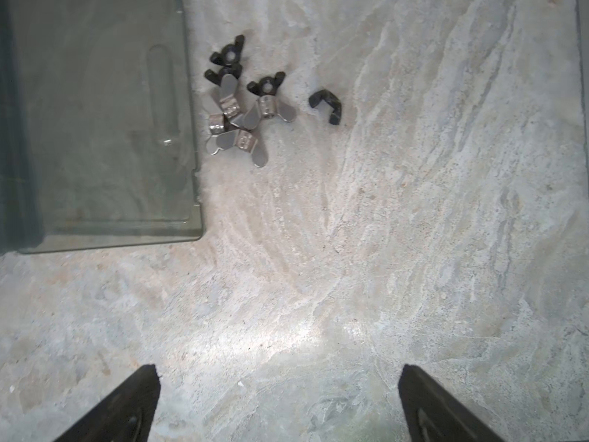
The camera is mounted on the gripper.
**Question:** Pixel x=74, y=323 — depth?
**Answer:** About 285 millimetres

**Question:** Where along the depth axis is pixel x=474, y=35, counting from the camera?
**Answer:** About 264 millimetres

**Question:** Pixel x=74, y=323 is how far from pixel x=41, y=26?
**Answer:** About 325 millimetres

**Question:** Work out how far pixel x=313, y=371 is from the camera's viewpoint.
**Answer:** About 279 millimetres

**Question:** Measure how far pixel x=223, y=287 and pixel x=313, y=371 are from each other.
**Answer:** About 138 millimetres

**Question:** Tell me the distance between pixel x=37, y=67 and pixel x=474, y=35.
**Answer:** About 468 millimetres

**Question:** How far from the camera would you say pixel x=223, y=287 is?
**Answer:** About 279 millimetres

